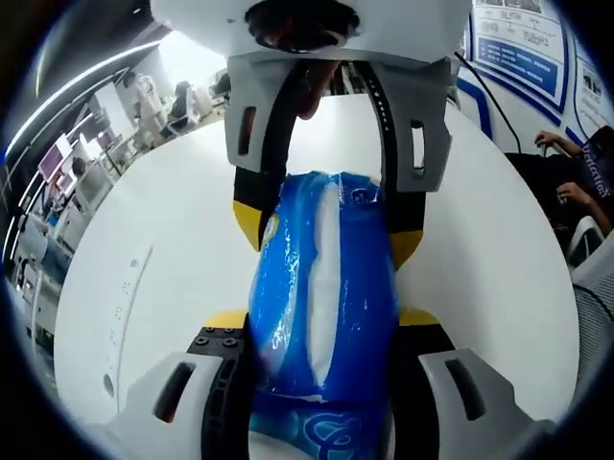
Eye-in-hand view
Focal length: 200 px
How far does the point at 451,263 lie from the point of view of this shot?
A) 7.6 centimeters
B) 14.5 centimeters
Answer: B
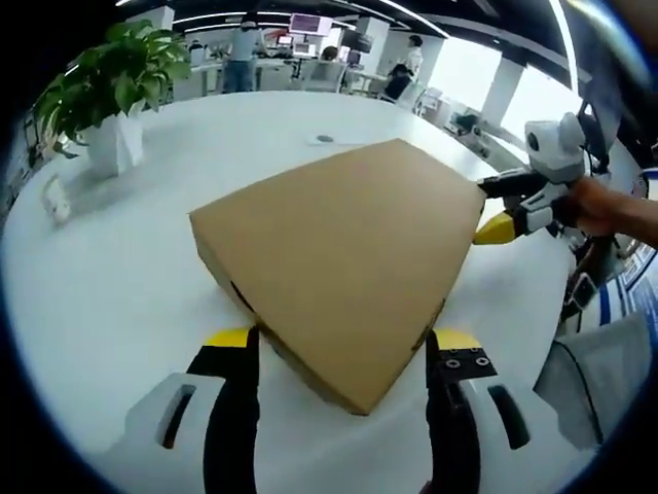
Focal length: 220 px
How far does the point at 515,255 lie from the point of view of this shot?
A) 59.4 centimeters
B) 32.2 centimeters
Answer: B
